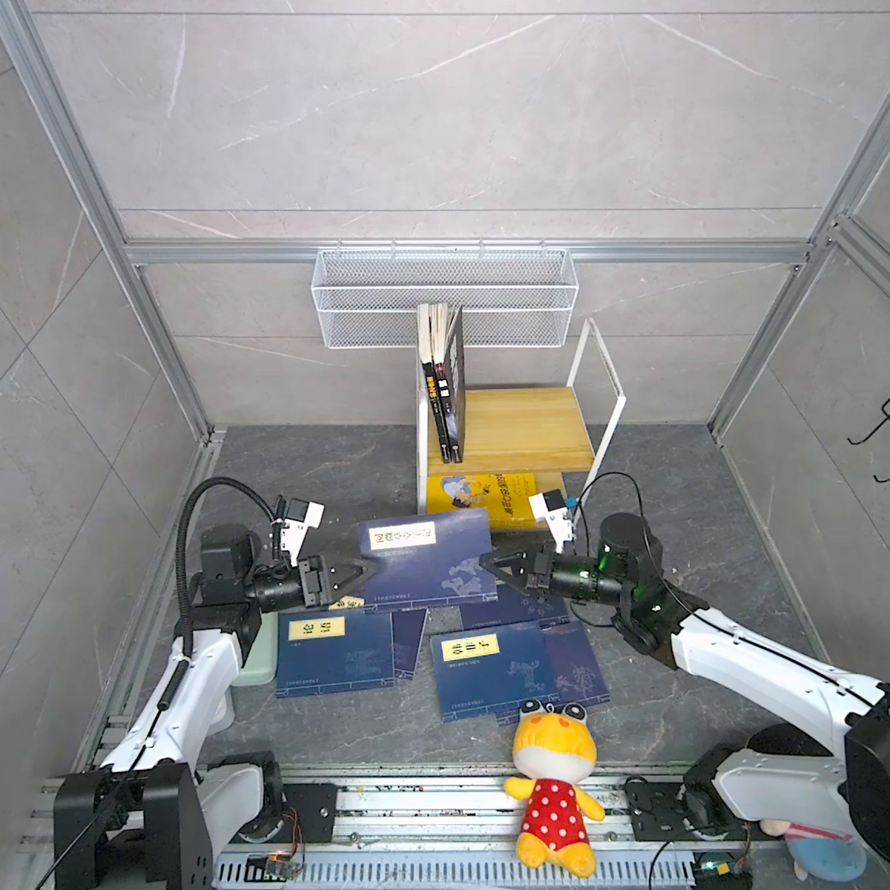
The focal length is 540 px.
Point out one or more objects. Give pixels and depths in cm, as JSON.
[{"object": "black wolf cover book", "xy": [458, 426], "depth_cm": 83.4}, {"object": "yellow plush toy red dress", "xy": [555, 745], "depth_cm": 73.0}, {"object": "blue book", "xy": [486, 677], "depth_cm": 86.6}]
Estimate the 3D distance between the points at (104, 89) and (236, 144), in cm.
18.1
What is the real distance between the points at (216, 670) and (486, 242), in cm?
77.2
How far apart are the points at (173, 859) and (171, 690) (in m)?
0.137
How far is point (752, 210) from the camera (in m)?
0.910
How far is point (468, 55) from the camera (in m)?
0.733
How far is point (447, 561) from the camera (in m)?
0.753
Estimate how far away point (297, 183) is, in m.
0.866
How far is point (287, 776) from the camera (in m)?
0.794
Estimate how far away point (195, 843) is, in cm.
42.7
